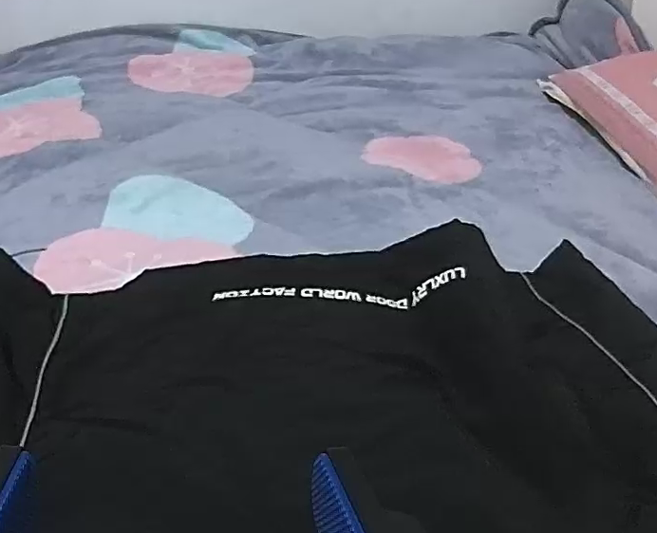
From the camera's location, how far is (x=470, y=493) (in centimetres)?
26.3

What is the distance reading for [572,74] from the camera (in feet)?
3.111

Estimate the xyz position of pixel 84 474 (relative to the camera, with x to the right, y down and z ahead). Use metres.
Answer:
(-0.114, 0.101, 0.253)

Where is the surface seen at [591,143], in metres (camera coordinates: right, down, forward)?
(0.432, -0.196, 0.865)

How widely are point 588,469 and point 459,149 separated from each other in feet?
1.885

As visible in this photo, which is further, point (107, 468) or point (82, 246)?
point (82, 246)

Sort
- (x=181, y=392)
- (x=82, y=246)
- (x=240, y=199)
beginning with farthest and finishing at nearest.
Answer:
(x=240, y=199), (x=82, y=246), (x=181, y=392)

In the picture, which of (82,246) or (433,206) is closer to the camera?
(82,246)

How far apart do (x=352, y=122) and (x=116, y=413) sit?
646 mm

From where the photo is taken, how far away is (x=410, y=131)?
2.753 ft

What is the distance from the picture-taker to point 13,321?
1.137 feet

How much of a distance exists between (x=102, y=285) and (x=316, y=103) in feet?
1.665

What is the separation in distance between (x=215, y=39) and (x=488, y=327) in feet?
2.936

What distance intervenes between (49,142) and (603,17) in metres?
1.033

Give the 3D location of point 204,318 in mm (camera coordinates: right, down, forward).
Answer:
(-74, 31, 346)

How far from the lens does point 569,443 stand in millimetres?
304

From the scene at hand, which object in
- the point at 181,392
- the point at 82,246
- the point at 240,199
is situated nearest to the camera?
the point at 181,392

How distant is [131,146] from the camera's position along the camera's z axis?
29.05 inches

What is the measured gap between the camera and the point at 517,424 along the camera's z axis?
30.9 cm

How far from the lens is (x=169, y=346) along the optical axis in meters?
0.328

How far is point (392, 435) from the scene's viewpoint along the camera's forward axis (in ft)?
0.934

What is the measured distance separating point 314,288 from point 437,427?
12.7 centimetres

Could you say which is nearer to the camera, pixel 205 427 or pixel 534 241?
pixel 205 427
